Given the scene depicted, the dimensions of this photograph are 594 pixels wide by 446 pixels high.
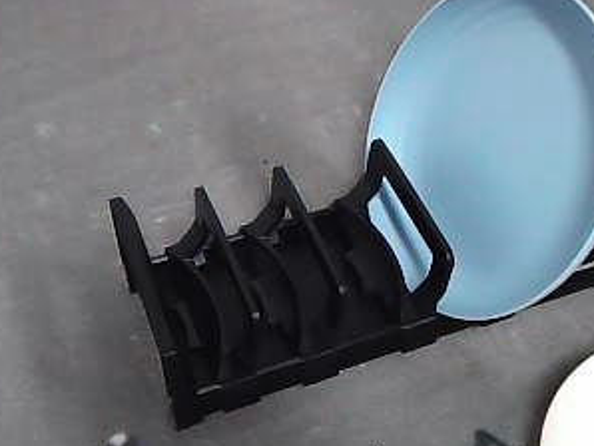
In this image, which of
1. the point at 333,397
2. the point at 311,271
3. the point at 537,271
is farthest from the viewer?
the point at 311,271

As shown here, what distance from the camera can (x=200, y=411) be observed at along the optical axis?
523 mm

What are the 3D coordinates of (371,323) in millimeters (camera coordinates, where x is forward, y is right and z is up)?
(556, 46, -62)

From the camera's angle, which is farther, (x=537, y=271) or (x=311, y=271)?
(x=311, y=271)

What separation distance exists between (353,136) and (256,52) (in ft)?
0.40

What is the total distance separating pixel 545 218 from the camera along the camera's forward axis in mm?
510

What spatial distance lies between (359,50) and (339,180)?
0.15 meters

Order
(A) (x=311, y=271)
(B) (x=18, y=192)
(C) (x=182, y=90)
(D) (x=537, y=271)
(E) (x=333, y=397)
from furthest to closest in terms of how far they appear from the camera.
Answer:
1. (C) (x=182, y=90)
2. (B) (x=18, y=192)
3. (A) (x=311, y=271)
4. (E) (x=333, y=397)
5. (D) (x=537, y=271)

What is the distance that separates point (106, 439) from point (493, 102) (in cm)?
30.6

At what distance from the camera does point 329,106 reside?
71.1 centimetres

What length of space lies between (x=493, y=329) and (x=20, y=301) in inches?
11.99

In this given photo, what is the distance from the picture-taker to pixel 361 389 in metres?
0.55

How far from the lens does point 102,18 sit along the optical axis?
2.553ft

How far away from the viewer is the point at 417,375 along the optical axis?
55.2 cm

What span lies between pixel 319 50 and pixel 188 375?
35.2 cm

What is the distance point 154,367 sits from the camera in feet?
1.82

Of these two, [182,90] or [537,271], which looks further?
[182,90]

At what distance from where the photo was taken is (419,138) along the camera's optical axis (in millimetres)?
597

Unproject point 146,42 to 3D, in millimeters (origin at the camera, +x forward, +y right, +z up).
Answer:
(759, -124, 148)

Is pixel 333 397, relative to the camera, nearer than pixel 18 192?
Yes

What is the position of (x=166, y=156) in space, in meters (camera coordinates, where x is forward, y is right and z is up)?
(0.674, -0.096, 0.049)

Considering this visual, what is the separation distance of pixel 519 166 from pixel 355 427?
18.1 centimetres

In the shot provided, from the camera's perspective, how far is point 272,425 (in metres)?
0.53
